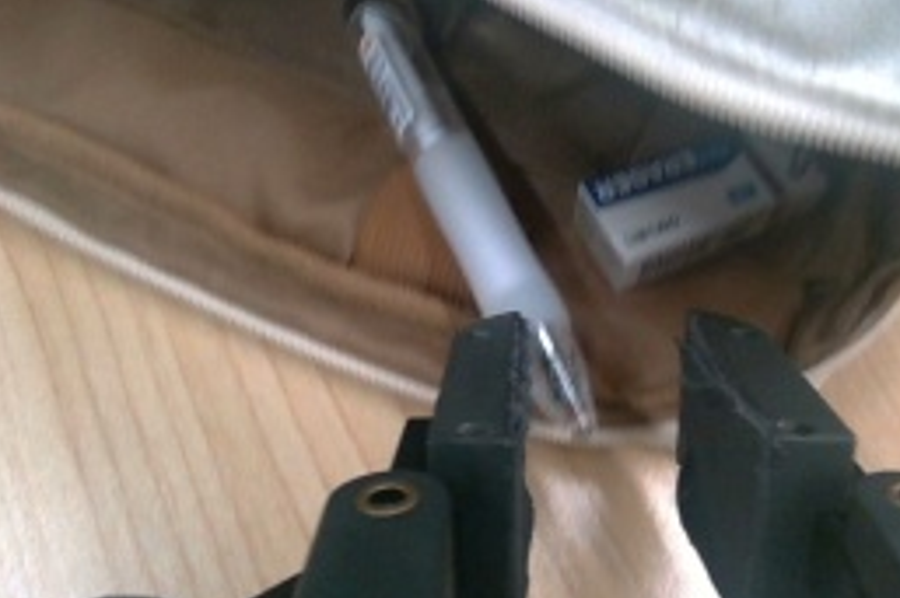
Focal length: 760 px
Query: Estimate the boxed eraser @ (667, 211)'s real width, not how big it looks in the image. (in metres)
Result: 0.018 metres
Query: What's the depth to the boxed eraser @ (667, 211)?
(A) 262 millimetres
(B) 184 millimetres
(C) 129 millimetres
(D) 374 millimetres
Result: (C) 129 millimetres
